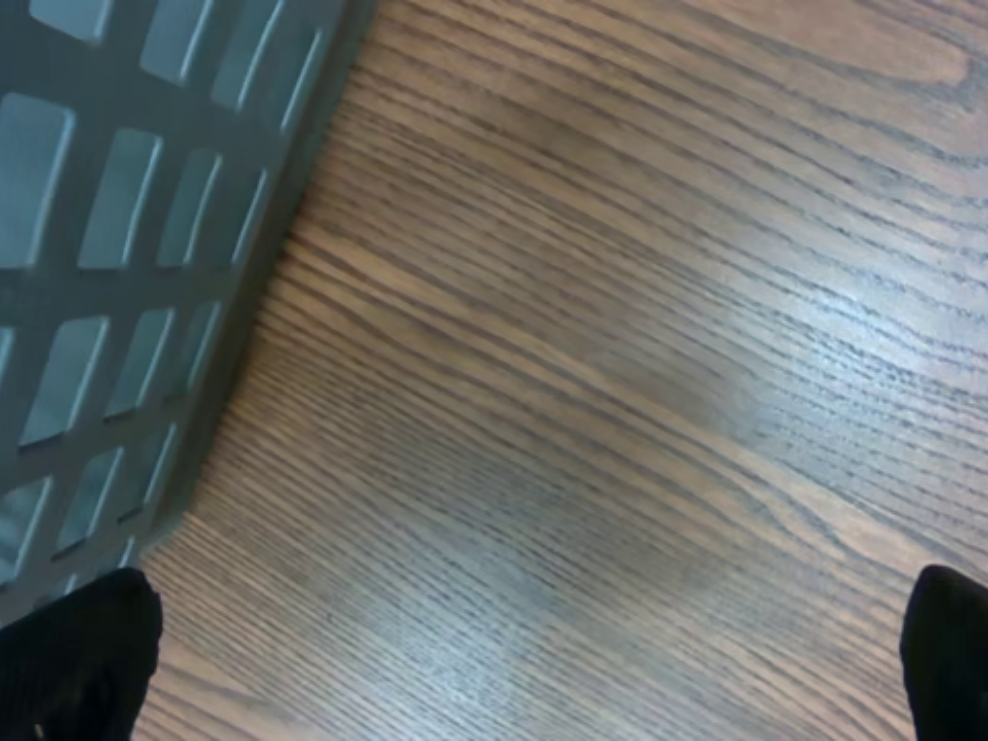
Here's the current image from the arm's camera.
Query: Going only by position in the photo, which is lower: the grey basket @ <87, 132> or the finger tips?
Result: the finger tips
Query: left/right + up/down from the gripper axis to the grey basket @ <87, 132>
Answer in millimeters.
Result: left: 77 mm; up: 58 mm
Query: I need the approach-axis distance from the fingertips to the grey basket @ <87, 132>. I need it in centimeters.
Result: about 5.7 cm
